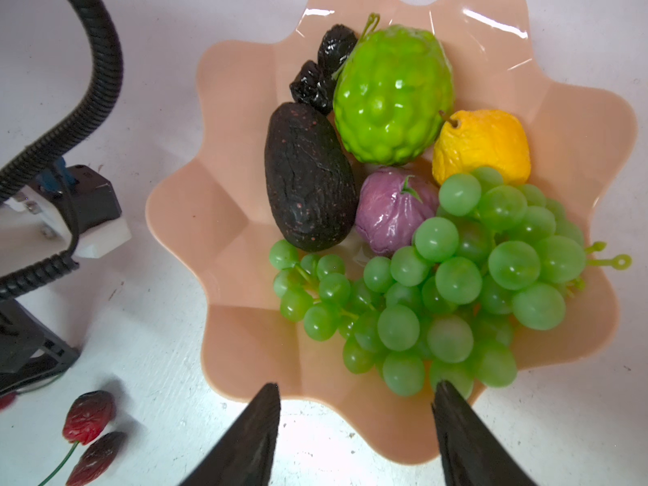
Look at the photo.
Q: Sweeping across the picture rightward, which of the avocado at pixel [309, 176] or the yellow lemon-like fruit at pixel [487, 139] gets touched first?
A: the avocado
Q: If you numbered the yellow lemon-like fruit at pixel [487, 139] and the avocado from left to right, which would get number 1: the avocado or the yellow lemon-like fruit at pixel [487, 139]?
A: the avocado
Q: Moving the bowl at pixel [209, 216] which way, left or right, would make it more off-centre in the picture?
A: left
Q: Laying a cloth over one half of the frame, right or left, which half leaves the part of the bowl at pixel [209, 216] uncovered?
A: right
